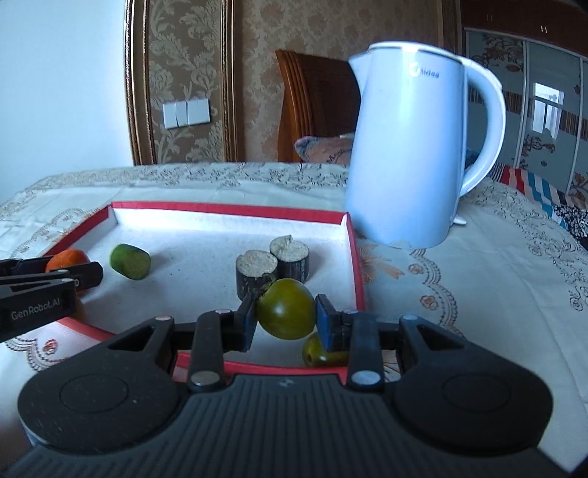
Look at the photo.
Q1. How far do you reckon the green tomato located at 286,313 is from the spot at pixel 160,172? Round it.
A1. 21 inches

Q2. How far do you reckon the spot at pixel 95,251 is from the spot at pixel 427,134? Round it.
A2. 16 inches

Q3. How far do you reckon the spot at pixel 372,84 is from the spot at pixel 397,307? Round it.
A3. 9 inches

